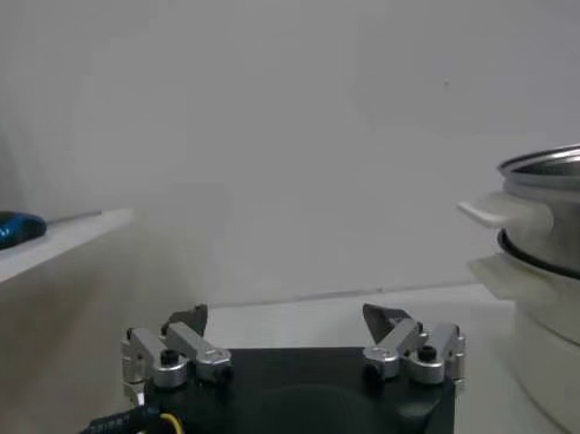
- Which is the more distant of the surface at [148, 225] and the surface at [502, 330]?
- the surface at [148, 225]
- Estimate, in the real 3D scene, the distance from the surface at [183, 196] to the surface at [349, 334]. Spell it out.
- thirty-six centimetres
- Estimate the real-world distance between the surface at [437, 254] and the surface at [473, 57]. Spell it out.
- thirty-one centimetres
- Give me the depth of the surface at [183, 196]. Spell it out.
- sixty-eight centimetres
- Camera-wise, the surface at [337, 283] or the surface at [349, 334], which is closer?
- the surface at [349, 334]
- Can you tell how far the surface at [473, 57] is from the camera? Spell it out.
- sixty-one centimetres
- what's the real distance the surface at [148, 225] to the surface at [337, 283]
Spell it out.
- thirty-six centimetres
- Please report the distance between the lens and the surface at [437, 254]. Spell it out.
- sixty-six centimetres
